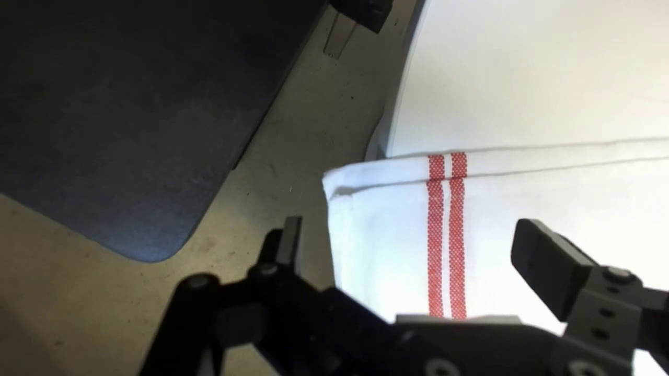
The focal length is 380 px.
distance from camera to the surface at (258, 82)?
7.9 in
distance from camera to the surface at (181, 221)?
7.9 in
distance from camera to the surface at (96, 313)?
39.8 in
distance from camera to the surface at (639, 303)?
4.2 in
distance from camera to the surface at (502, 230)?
9.1 in
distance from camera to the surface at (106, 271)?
39.4 in
